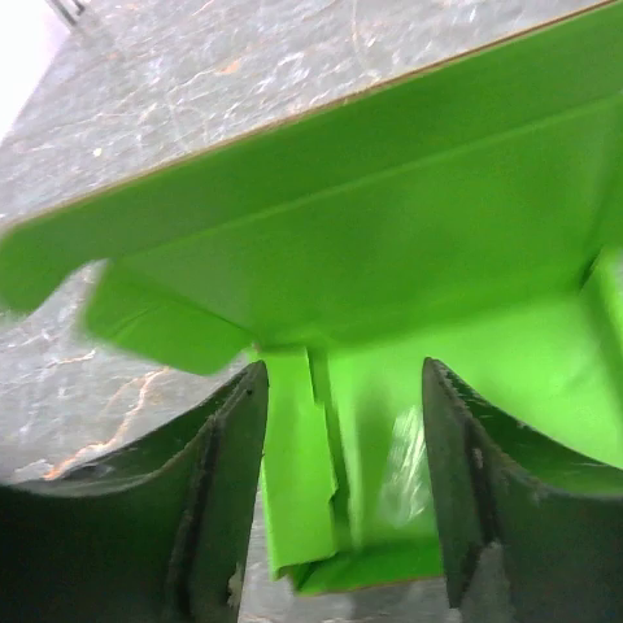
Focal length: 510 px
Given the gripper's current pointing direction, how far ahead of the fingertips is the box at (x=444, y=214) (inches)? 0.9 inches
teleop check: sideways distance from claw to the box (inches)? 1.0 inches to the right
